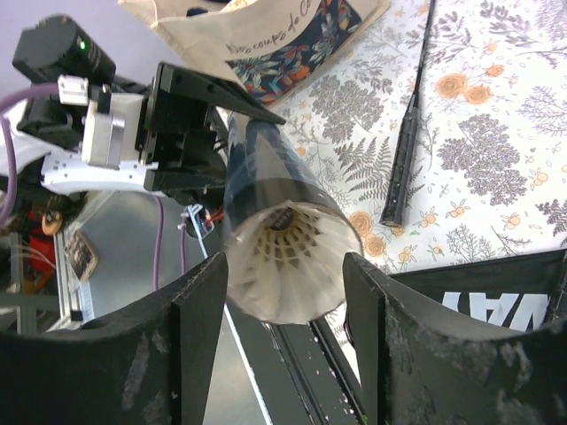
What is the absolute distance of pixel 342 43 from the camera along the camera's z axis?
0.593m

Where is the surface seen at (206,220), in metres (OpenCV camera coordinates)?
(-0.155, 0.009, 0.674)

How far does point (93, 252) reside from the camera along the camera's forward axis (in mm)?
832

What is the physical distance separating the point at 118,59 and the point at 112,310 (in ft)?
1.704

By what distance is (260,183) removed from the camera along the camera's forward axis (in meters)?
0.179

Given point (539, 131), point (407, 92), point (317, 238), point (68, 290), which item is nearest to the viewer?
point (317, 238)

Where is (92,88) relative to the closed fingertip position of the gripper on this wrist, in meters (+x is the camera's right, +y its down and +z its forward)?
(-0.146, -0.116, 0.112)

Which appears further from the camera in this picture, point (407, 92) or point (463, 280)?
point (407, 92)

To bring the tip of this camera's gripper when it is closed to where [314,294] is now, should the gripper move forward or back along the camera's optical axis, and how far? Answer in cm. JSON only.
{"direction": "forward", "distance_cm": 2.8}

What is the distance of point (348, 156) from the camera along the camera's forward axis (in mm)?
547

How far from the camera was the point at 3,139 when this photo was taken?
0.428m

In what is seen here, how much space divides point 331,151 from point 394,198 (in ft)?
0.483

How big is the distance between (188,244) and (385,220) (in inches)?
15.50

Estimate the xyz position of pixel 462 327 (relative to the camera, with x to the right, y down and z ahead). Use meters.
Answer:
(0.035, 0.022, 0.068)

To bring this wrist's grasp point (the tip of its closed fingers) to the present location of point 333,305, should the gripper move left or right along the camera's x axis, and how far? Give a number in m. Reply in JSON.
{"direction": "right", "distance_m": 0.025}

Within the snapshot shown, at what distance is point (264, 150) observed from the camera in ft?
0.774

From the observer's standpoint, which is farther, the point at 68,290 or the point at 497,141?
the point at 68,290

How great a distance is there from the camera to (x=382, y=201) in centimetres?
49.8

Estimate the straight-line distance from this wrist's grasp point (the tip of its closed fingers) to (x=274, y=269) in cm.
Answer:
3.8

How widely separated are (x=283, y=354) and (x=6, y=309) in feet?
7.413

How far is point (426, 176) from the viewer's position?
0.474 m

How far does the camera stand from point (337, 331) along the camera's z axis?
0.480m

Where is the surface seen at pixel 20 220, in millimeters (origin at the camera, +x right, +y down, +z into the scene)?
(-1211, 21, 1560)

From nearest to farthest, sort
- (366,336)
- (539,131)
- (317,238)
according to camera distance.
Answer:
(366,336)
(317,238)
(539,131)

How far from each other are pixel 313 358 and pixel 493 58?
48.4 cm

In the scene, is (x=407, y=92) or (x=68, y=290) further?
(x=68, y=290)

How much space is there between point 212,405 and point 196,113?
452 millimetres
